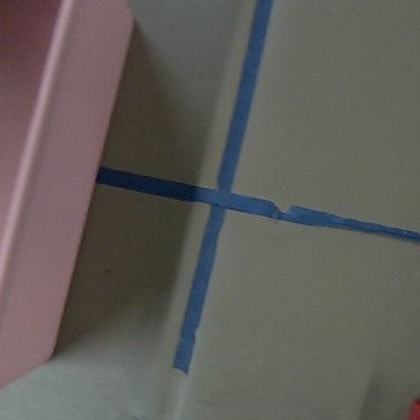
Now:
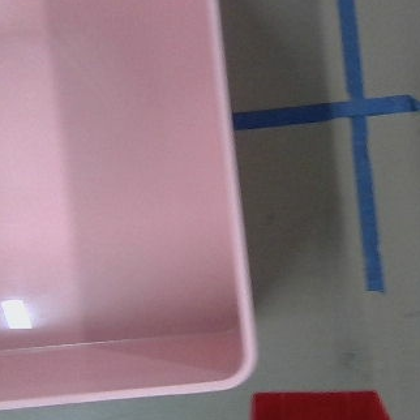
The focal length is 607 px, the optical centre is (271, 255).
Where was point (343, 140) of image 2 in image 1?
[198, 223]
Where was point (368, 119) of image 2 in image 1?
[227, 212]
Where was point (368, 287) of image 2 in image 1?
[174, 364]
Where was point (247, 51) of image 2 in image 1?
[138, 115]
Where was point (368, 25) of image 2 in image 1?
[254, 126]
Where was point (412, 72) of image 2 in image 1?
[280, 181]
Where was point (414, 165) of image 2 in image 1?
[254, 266]
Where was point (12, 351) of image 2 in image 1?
out of view
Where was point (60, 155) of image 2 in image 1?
out of view
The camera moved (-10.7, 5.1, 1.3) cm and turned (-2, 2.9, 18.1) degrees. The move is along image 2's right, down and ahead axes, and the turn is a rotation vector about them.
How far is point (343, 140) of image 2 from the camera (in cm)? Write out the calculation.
Same point in image 1: (198, 223)
Lens distortion: small
With the camera's turn undone = (198, 223) rotated by (2, -2.9, -18.1) degrees = (157, 231)
Disparity in x = 157 − 343 = -186 px
Pixels from centre = 157 − 271 = -114 px
Depth = (focal length × move right − pixels from centre × move ahead) / disparity = (607 × (-10.7) − (-114) × 1.3) / (-186) = (-6494.9 − (-148.2)) / (-186) = -6346.7 / (-186) = 34.1 cm
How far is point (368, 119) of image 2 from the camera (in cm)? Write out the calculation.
Same point in image 1: (227, 212)
Lens distortion: small
With the camera's turn undone = (227, 212) rotated by (2, -2.9, -18.1) degrees = (182, 211)
Disparity in x = 182 − 368 = -186 px
Pixels from centre = 182 − 271 = -89 px
Depth = (focal length × move right − pixels from centre × move ahead) / disparity = (607 × (-10.7) − (-89) × 1.3) / (-186) = (-6494.9 − (-115.7)) / (-186) = -6379.2 / (-186) = 34.3 cm
